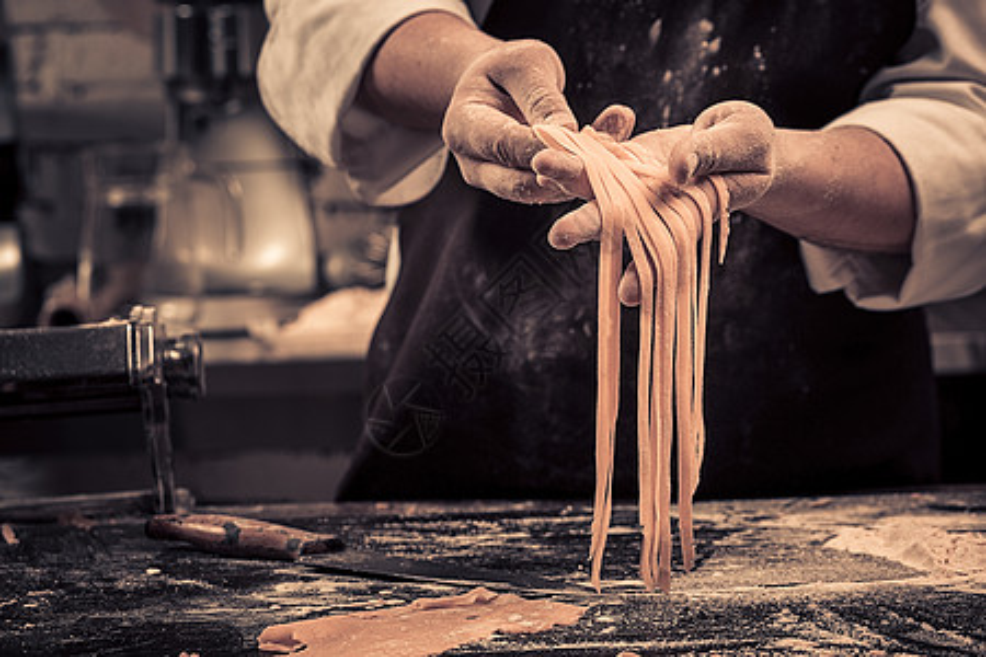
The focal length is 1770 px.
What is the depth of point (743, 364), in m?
1.338
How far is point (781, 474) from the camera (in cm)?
135.2
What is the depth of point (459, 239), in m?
1.352
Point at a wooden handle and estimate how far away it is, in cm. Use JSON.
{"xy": [239, 535], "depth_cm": 112.6}
